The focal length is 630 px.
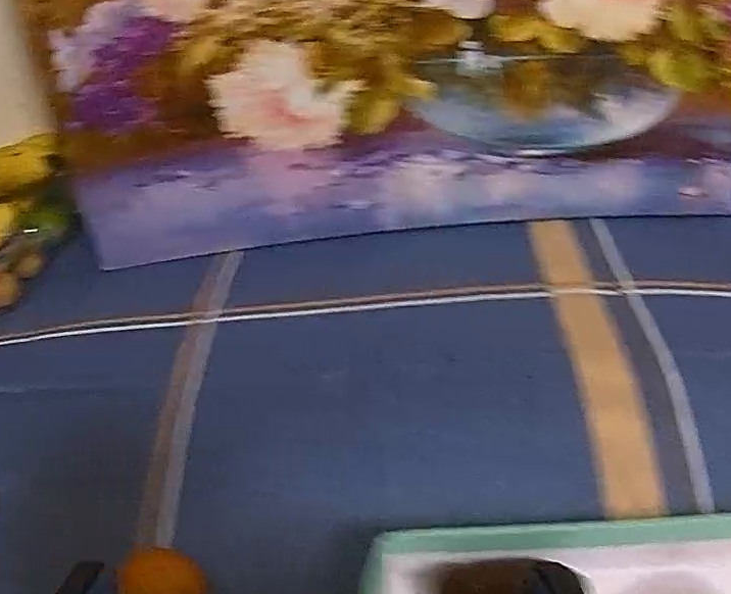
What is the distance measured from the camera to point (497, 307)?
33.0 centimetres

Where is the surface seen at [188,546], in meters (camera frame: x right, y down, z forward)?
(-0.076, 0.106, 0.246)

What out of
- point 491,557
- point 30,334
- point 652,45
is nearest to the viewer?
point 491,557

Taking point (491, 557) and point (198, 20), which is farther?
point (198, 20)

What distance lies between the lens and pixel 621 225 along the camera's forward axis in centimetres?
38.1

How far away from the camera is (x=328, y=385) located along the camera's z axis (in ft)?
0.998

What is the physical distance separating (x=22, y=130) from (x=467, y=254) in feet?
1.193

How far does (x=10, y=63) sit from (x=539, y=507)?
0.475 metres

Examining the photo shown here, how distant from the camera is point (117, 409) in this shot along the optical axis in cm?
31.2

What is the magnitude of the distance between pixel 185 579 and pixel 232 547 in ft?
0.106

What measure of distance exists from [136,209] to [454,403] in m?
0.250

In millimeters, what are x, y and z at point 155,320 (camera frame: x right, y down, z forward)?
(-126, 12, 363)

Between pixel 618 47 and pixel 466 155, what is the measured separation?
0.119 meters

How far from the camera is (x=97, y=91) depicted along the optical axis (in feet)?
1.182

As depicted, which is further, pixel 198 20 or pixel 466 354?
pixel 198 20

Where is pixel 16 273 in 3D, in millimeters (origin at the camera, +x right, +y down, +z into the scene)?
(-257, -26, 416)

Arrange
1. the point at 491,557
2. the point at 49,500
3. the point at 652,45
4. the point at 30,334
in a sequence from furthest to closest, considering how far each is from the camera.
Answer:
the point at 30,334 > the point at 652,45 > the point at 49,500 > the point at 491,557

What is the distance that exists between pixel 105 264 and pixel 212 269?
0.289ft

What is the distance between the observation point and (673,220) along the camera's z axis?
14.96 inches

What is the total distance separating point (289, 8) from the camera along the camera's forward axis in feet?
1.105

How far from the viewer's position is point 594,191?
37.9cm

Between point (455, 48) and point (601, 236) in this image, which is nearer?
point (455, 48)

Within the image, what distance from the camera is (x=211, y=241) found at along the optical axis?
16.09 inches
